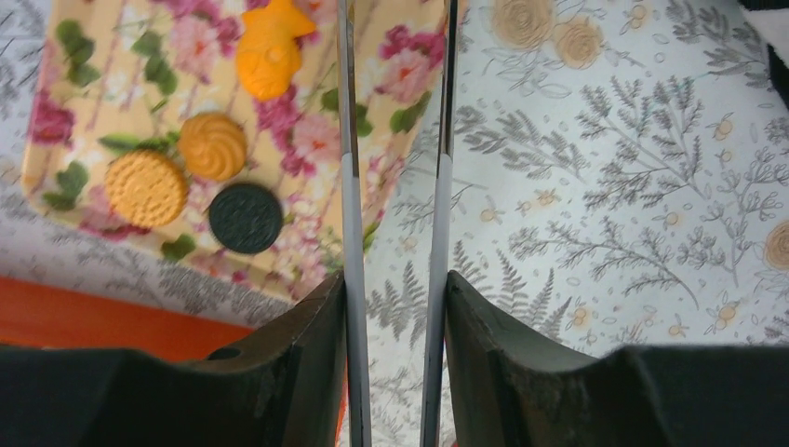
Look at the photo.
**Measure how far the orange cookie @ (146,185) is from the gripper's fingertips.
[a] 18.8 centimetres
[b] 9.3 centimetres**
a

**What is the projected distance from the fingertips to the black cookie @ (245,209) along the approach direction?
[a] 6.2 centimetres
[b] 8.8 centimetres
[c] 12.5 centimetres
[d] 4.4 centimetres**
b

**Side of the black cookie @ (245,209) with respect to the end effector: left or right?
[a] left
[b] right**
a

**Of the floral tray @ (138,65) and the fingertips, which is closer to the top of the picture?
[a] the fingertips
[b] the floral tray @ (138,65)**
b

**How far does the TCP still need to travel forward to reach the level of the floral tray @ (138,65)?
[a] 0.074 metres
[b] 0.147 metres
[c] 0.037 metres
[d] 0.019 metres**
b

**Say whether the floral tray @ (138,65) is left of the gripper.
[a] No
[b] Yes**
b

